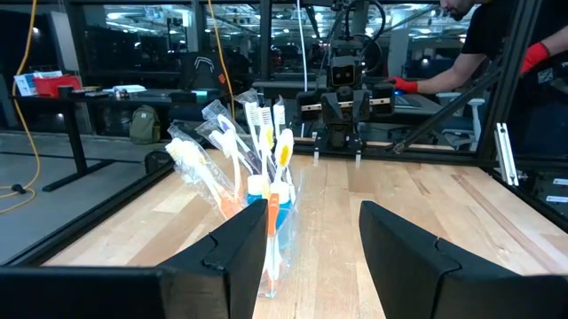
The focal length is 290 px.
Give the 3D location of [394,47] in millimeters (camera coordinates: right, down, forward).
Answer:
(1301, -1391, 3444)

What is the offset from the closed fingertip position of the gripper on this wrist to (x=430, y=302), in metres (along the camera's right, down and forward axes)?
(0.021, 0.012, -0.047)

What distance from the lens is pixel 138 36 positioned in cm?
345.3

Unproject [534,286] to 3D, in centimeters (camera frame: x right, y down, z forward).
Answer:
(3.4, 1.7, 3.9)

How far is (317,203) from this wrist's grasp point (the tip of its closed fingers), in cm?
41.3

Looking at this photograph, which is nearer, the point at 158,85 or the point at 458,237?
the point at 458,237

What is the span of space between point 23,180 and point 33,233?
1.117 m

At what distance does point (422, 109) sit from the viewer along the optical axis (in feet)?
3.596

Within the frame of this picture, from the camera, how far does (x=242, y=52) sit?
349.4 cm

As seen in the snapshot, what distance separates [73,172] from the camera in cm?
281.9

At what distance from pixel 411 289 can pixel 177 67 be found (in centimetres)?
389.2

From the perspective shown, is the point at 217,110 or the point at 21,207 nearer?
the point at 217,110

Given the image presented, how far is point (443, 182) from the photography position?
60.9 cm

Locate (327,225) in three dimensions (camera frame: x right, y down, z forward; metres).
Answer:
(0.064, 0.098, 0.446)

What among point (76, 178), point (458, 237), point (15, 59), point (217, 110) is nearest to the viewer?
point (217, 110)

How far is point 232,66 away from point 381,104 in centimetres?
327.3

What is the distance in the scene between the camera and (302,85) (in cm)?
114.9

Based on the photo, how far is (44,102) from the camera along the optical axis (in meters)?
2.140

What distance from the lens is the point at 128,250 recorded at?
1.242ft

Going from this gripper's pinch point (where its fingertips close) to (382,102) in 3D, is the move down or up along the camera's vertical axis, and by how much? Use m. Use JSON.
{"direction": "up", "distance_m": 0.136}

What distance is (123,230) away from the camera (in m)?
0.423

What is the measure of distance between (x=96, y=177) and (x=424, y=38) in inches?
151.89

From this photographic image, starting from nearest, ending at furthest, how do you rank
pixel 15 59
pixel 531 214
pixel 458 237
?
pixel 458 237
pixel 531 214
pixel 15 59

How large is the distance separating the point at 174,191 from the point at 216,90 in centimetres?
205.4

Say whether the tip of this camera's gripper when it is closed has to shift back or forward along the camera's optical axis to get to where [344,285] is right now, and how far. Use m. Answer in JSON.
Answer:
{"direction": "forward", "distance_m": 0.218}

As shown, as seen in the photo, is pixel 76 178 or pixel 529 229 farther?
pixel 76 178

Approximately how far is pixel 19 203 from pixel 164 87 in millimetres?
1922
